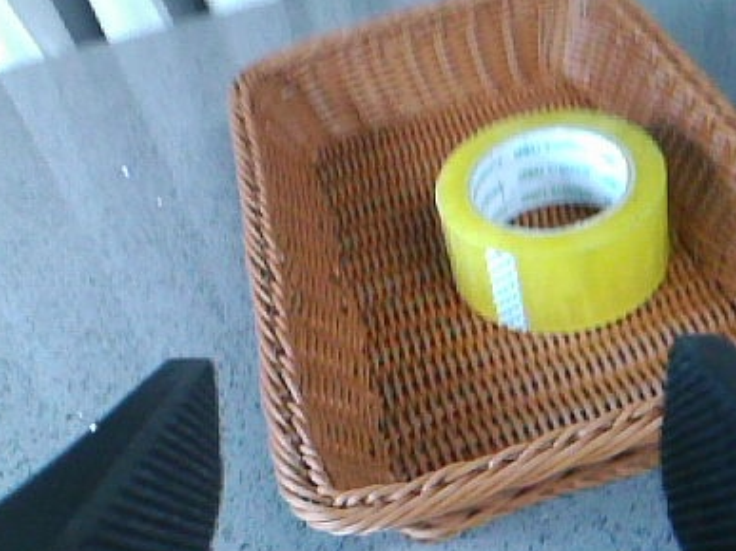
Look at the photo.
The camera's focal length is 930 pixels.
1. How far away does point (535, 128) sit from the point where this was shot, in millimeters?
about 471mm
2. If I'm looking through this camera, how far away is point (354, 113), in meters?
about 0.582m
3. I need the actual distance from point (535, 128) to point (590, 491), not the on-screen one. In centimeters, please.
about 18.4cm
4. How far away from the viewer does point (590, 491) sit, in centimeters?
about 38.3cm
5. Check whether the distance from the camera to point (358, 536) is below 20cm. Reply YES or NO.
NO
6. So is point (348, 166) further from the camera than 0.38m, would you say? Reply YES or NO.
YES
